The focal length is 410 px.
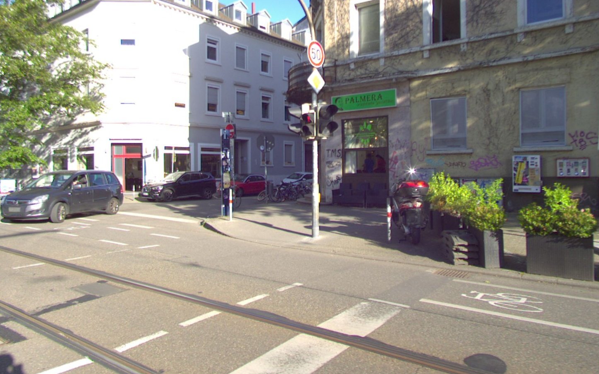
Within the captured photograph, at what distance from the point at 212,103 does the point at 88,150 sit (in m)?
11.2

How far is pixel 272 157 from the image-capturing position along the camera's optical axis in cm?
3356

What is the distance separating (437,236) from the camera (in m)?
8.99

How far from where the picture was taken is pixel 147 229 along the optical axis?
11091mm

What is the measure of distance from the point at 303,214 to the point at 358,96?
475cm

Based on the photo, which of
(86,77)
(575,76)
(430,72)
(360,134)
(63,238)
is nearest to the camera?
(63,238)

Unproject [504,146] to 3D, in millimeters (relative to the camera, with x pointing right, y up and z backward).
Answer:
(6046, 1192, -12562)

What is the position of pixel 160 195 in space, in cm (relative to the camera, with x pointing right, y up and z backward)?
(-742, -44, -2168)

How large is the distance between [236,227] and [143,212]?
21.3 feet

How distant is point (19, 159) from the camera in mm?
24175

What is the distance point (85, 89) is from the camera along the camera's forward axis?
86.1ft

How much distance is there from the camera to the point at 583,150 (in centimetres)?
1151

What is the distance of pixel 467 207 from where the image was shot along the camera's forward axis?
8020mm

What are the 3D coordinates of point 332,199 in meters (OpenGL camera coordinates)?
(1.22, -0.45, -15.75)

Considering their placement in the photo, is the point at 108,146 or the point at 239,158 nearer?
the point at 108,146

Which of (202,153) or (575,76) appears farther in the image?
(202,153)

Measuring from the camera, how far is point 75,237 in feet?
31.2

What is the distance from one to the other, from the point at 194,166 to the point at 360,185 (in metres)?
16.0

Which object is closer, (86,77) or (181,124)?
(86,77)

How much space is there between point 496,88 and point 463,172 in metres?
2.63

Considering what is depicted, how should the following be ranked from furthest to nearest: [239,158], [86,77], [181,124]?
[239,158]
[181,124]
[86,77]

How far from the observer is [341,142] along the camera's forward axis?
1545 cm

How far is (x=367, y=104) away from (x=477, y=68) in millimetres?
3618
